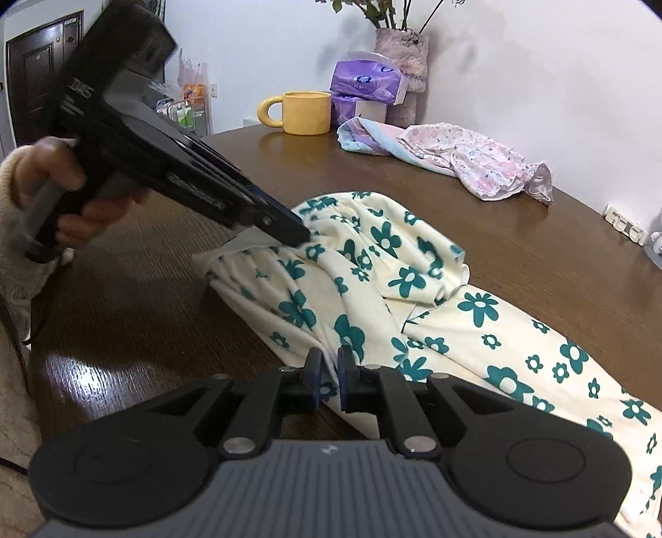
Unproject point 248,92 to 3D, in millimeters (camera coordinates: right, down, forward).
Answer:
(-377, -857, 1186)

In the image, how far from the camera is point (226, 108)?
139.2 cm

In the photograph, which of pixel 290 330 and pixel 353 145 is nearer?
pixel 290 330

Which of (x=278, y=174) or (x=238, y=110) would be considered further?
(x=238, y=110)

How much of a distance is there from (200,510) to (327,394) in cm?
10.7

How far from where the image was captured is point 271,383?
0.281ft

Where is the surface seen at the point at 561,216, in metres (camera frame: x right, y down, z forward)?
(0.361, -0.102, 0.379)

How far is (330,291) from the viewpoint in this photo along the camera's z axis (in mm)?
179

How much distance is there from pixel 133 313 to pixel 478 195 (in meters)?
0.409

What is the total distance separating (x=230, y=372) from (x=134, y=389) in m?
0.063

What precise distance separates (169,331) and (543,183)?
1.682ft

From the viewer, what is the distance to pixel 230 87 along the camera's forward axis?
1.283 meters

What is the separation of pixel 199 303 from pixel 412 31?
0.664 meters

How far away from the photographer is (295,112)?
0.507 m

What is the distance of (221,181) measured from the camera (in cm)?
13.8

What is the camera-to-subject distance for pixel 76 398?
5.33 inches

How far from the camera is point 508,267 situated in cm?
26.0

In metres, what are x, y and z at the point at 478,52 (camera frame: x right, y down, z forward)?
(0.324, -0.501, 0.481)

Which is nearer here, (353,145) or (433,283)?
(433,283)

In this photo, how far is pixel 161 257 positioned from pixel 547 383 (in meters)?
0.309

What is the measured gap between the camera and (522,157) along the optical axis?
39.1 centimetres

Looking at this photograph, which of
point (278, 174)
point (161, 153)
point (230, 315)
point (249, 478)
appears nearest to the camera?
point (249, 478)

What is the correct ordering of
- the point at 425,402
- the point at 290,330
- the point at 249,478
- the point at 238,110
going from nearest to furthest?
the point at 249,478, the point at 425,402, the point at 290,330, the point at 238,110
